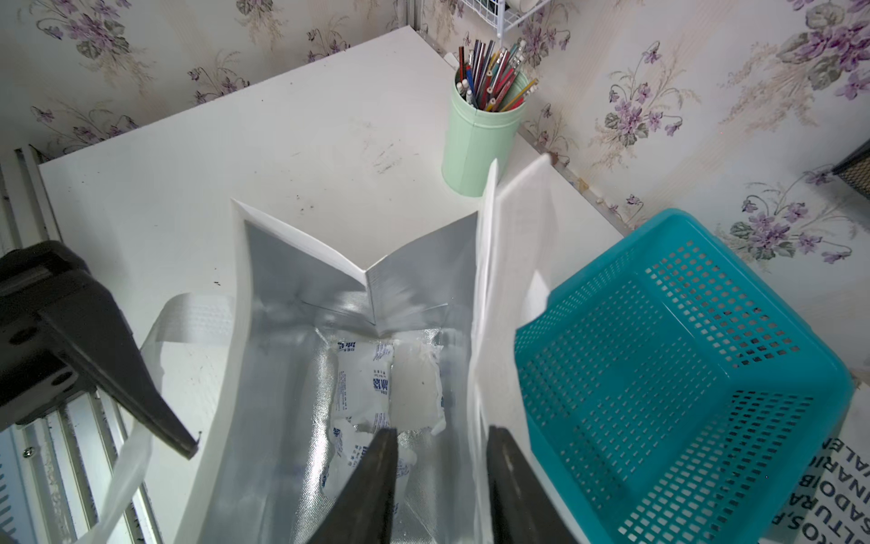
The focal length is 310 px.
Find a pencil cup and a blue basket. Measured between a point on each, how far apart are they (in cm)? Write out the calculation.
Pencil cup: pixel (481, 131), depth ~ 40.3 cm
Blue basket: pixel (687, 391), depth ~ 41.9 cm
Difference in the image plane ~ 43.4 cm
Depth difference = 41.9 - 40.3 = 1.6 cm
Distance = sqrt(difference in the image plane**2 + depth difference**2) = sqrt(43.4**2 + 1.6**2) = 43.4 cm
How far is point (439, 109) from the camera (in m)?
0.595
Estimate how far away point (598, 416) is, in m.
0.395
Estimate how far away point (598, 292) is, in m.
0.457
